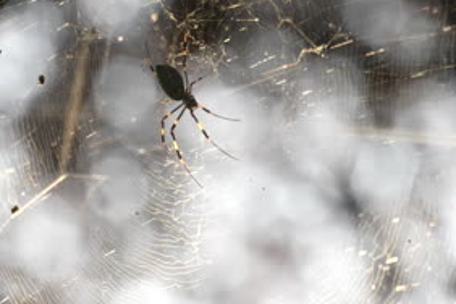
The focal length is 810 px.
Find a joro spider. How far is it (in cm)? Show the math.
Position in the image: (186, 104)
Edges: (167, 65), (202, 186)
Size in pixels = √((202 - 167)² + (186 - 65)²) = 126 px
Real size ≈ 4.6 cm
Depth = focal length · real size / size in pixels = 810 · 4.6 / 126 = 29.6 cm
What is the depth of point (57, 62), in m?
0.300
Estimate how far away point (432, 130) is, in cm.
31.1
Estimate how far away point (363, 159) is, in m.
0.305
